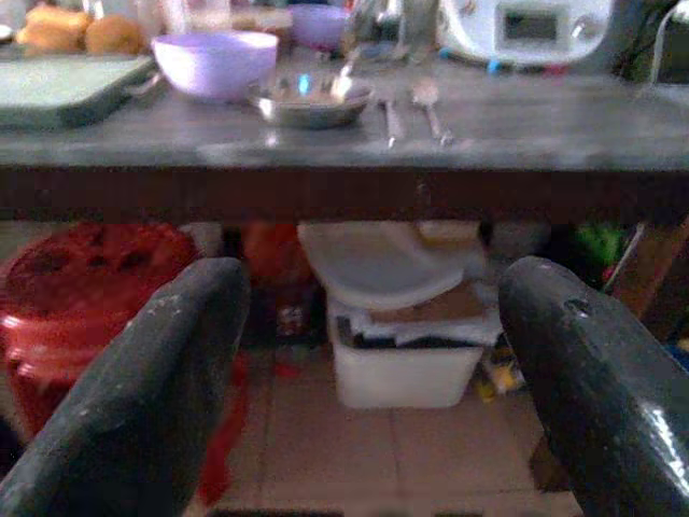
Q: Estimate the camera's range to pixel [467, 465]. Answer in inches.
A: From the viewpoint of this photo, pixel [467, 465] is 35 inches away.
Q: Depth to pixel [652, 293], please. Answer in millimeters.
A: Pixel [652, 293] lies at roughly 548 millimeters from the camera.
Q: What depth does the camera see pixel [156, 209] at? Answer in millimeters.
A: Seen from the camera, pixel [156, 209] lies at a depth of 402 millimeters.
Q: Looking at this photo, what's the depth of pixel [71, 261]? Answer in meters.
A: Pixel [71, 261] sits 0.66 meters from the camera.
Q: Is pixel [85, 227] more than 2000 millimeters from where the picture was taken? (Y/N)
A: N.
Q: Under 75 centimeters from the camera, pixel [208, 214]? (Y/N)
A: Y.
